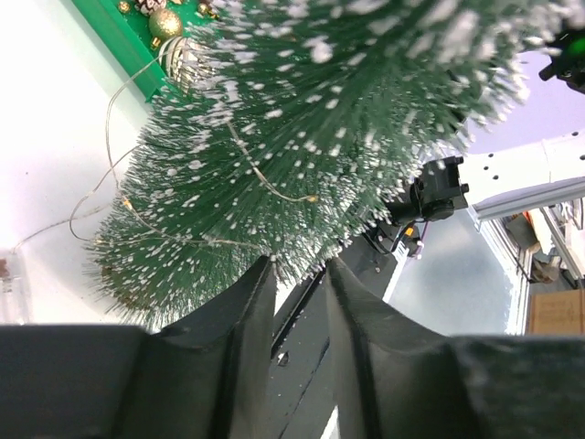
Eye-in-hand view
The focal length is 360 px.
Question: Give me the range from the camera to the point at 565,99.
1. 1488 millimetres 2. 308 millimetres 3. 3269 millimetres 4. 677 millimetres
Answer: 4.

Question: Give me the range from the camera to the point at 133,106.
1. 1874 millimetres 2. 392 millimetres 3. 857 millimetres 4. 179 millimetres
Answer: 2.

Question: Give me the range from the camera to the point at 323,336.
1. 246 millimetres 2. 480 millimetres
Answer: 2.

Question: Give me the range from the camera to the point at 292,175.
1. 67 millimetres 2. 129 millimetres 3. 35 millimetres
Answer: 2.

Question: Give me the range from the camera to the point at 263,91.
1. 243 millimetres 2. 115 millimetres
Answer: 2.

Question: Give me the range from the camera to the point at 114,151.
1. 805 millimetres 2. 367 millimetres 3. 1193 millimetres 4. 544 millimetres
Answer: 2.

